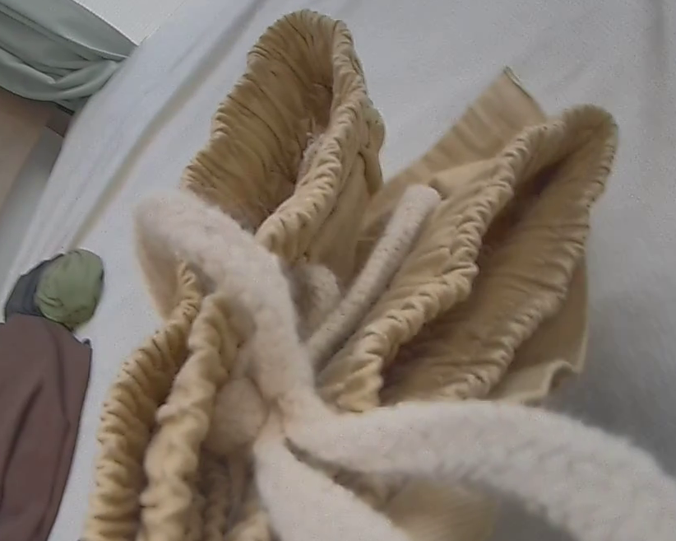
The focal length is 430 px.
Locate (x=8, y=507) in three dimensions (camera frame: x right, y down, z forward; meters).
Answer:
(-0.323, 0.255, 0.316)

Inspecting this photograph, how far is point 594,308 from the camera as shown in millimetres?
173

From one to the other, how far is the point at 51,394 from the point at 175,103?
416 millimetres

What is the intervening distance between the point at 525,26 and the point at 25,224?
3.948ft

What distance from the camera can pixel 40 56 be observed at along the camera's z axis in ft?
3.111

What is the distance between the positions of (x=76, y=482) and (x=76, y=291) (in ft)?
0.730

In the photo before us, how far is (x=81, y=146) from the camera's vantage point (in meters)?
0.876

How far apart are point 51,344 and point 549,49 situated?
0.529 metres

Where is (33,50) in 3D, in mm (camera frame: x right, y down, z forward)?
(-832, -654, 926)

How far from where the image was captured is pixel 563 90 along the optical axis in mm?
210

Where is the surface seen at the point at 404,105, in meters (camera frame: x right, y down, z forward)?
(0.047, -0.106, 0.277)

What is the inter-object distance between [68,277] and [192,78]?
12.61 inches

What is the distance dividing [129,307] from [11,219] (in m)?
0.870

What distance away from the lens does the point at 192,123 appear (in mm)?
484

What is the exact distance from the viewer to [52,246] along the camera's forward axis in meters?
0.646

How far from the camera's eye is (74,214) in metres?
0.648

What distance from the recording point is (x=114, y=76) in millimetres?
1062

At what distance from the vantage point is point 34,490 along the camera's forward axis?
317 mm
